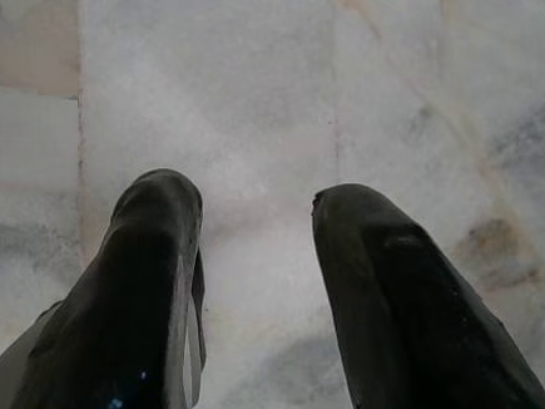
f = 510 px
depth reading for point (x=543, y=308) (inches): 26.8
point (x=252, y=123) observed depth (inches): 24.2
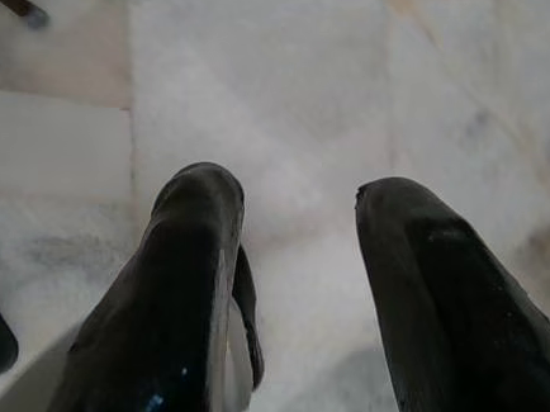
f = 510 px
depth reading for point (x=252, y=171) (inches): 24.1
point (x=521, y=218) observed depth (inches): 24.9
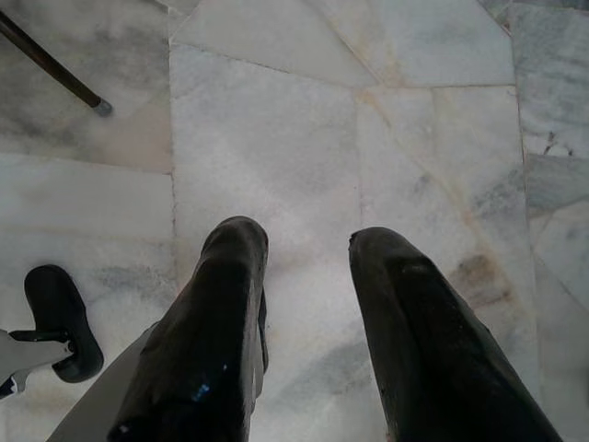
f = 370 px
depth reading for point (x=448, y=235) (inches): 25.4
point (x=83, y=211) observed depth (inches): 23.3
